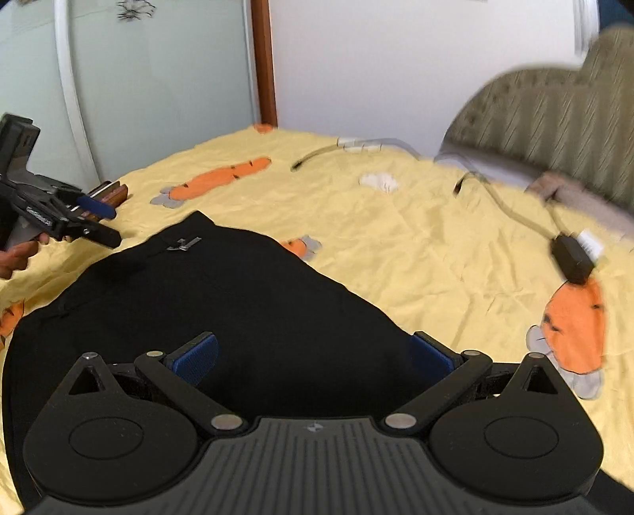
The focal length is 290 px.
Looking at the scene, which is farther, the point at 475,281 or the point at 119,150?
the point at 119,150

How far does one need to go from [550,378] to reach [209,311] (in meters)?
0.251

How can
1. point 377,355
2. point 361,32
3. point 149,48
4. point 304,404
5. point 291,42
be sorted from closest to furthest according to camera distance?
1. point 304,404
2. point 377,355
3. point 149,48
4. point 361,32
5. point 291,42

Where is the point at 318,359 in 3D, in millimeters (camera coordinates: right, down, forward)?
(3, 69, 213)

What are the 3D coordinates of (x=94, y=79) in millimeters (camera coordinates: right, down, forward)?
(-648, -550, 556)

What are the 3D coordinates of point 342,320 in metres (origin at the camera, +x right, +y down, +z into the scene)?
(0.023, 0.045, 0.242)

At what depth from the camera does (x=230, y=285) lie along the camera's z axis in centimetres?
27.8

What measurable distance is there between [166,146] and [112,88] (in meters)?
0.303

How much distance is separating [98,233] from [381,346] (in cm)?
26.5

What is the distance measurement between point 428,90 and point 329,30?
42.2 cm

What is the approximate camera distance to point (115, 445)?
40 millimetres

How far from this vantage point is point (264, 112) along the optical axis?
3.807ft

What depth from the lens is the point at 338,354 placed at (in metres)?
0.216

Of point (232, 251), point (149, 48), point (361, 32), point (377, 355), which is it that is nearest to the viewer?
point (377, 355)

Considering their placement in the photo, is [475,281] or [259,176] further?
[259,176]

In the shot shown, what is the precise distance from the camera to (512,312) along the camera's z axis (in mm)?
236

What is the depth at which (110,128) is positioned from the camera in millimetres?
679

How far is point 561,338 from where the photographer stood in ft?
0.665

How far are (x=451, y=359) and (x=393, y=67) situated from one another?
0.981 metres

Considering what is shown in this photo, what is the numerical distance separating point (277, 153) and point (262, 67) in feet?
2.434

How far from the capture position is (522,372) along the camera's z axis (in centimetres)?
6.9

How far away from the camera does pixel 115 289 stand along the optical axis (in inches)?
10.87

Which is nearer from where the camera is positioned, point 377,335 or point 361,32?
point 377,335
